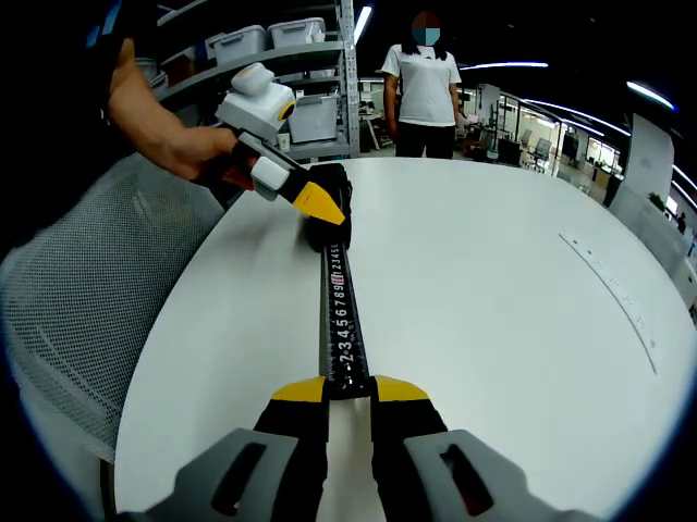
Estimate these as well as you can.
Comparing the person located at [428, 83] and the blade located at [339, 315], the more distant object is the person.
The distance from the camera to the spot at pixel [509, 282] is 20 centimeters.
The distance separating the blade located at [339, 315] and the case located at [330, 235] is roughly 11 centimeters.
